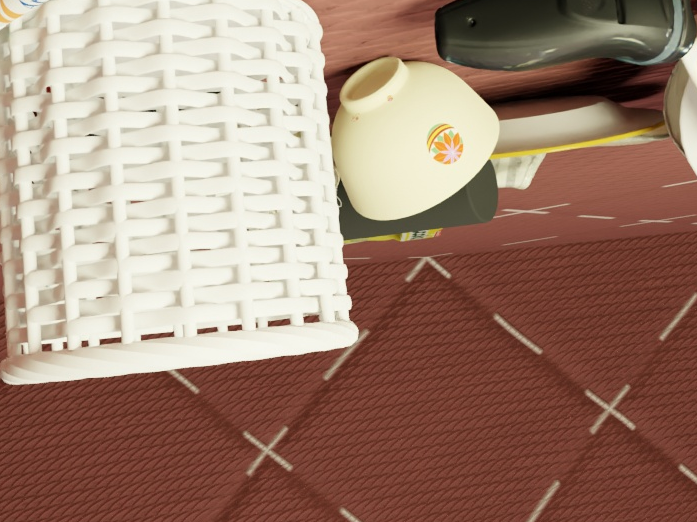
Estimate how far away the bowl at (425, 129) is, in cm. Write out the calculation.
Edge pixels: (331, 139), (498, 139)
True span across the line of sight ≈ 11.3 cm
Span in the image = 498 − 331 = 167 px
Focal length ≈ 920 px
Distance from the camera = focal length × true span / span in the image = 920 × 11.3 / 167 = 62.3 cm
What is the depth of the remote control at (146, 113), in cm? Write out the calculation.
Edge pixels: (94, 111), (216, 105)
True span across the line of sight ≈ 9.0 cm
Span in the image = √((216 − 94)² + (111 − 105)²) = 122 px
Distance from the camera = focal length × true span / span in the image = 920 × 9.0 / 122 = 67.9 cm
